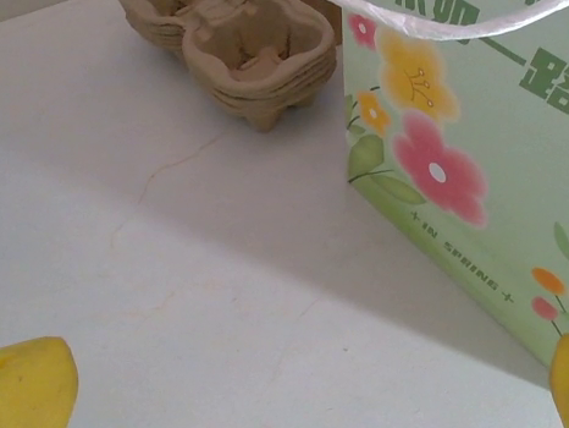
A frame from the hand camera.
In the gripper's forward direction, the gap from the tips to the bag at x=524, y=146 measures 108 mm.
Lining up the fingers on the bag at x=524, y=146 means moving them 85 mm to the right and 3 mm up.
